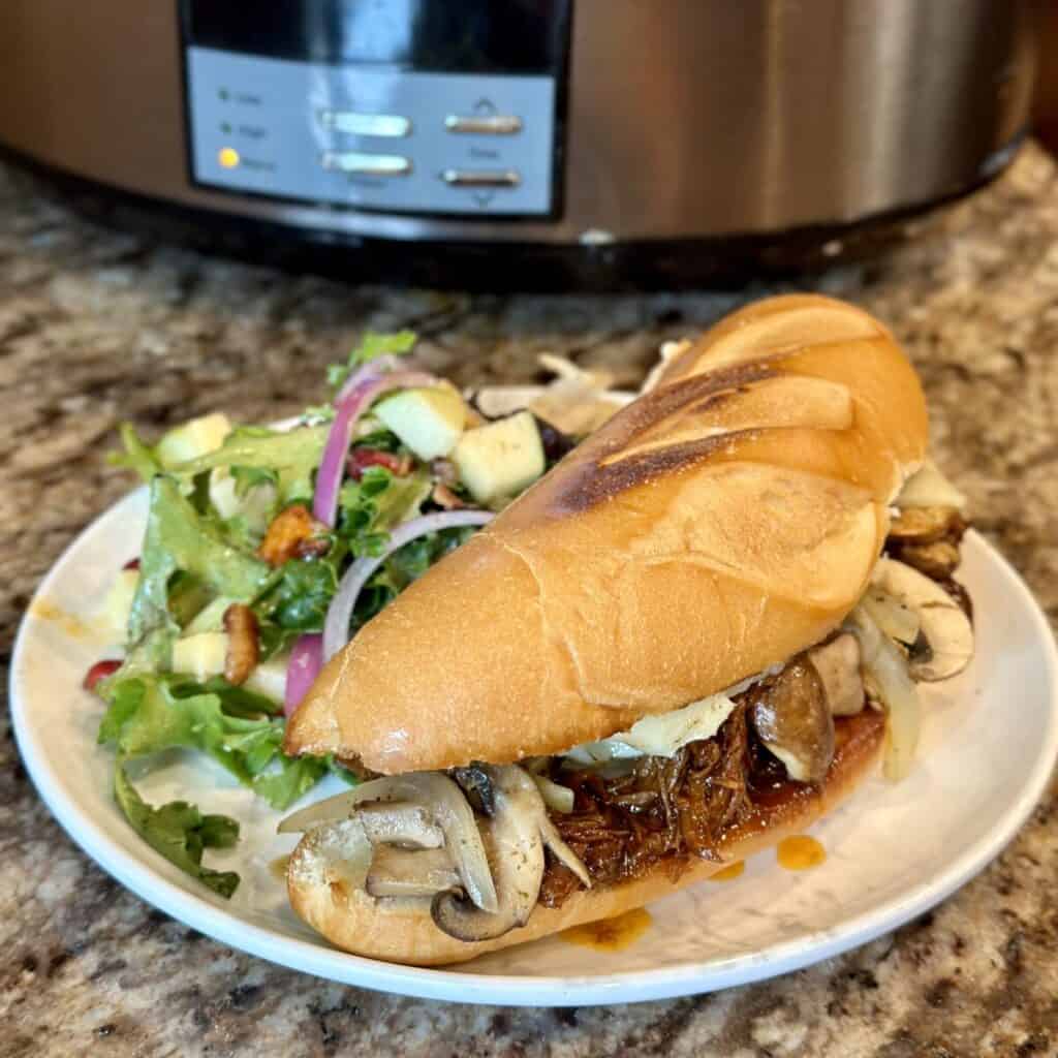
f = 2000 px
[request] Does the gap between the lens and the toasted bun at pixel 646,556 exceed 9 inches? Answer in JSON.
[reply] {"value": true}
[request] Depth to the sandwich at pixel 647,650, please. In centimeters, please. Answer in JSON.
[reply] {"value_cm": 40.3}
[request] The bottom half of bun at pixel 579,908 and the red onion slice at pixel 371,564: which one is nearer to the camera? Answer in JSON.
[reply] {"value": "bottom half of bun"}
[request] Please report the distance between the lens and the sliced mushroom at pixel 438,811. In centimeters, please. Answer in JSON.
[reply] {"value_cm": 39.7}
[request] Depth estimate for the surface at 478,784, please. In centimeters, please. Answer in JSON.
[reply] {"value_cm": 40.8}
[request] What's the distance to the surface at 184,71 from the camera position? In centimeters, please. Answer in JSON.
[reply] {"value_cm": 59.4}
